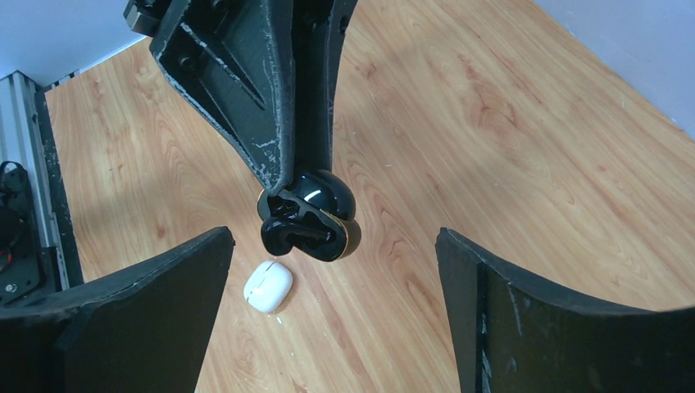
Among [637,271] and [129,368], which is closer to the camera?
[129,368]

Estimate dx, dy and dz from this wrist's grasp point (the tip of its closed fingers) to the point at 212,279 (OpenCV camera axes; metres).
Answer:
(-0.041, 0.013, -0.023)

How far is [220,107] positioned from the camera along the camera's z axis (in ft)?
0.517

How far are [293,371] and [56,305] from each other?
342mm

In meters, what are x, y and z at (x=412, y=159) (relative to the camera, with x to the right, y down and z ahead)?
(0.084, -0.043, 0.429)

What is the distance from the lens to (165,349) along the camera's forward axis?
95 mm

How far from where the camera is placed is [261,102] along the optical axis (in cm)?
14.5

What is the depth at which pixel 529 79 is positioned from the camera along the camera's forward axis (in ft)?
1.441

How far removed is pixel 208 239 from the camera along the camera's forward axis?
127mm

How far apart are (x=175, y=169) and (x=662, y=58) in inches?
23.18

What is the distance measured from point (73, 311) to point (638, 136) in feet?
1.673

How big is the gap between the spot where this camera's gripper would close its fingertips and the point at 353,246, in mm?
18

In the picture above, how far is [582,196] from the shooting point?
14.97 inches

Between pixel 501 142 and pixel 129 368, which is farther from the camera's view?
pixel 501 142

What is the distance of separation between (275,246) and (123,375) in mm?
86

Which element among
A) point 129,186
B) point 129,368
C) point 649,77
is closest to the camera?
point 129,368

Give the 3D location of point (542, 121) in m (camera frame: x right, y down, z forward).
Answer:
(0.238, -0.087, 0.417)

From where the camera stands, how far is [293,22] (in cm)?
16.8

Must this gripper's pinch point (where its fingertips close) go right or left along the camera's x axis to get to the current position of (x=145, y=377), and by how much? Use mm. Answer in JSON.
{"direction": "left", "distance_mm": 43}

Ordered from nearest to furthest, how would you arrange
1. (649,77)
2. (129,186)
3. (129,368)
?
1. (129,368)
2. (649,77)
3. (129,186)

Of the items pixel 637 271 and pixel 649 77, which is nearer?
pixel 637 271

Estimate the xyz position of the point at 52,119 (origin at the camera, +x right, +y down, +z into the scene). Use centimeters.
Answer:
(-46.9, -12.0, 55.8)

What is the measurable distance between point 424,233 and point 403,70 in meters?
0.228

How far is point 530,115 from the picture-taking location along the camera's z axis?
422mm

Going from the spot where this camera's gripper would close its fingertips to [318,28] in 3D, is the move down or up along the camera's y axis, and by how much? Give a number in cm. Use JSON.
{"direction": "up", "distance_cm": 9.5}

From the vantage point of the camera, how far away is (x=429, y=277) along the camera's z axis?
0.378 meters

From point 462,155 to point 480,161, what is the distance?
22 mm
